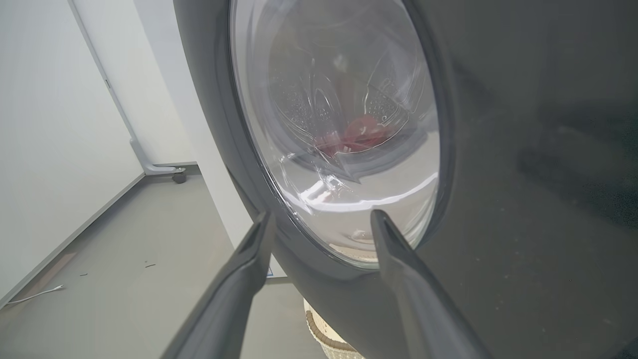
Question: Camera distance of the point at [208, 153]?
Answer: Its depth is about 415 mm.

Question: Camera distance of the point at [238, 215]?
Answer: Its depth is about 487 mm.

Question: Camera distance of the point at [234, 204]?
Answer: Its depth is about 469 mm.

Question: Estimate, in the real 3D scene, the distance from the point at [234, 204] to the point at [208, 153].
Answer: Straight line: 109 mm.

